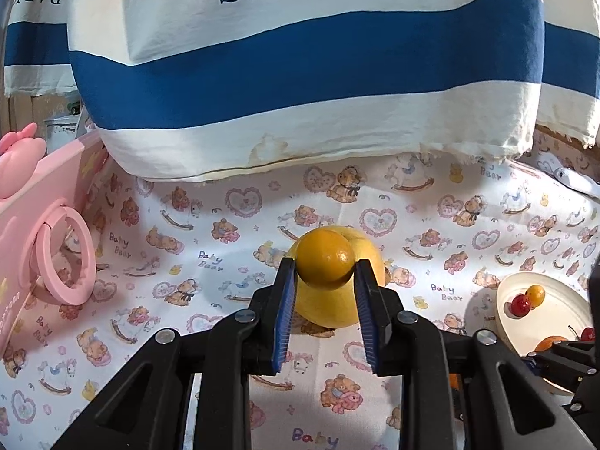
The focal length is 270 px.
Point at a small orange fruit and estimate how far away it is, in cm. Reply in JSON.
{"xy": [324, 256], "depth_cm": 11.5}
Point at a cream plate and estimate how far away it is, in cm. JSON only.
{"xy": [515, 333], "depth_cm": 19.6}
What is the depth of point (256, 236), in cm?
26.9
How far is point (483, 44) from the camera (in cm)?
12.5
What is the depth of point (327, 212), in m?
0.256
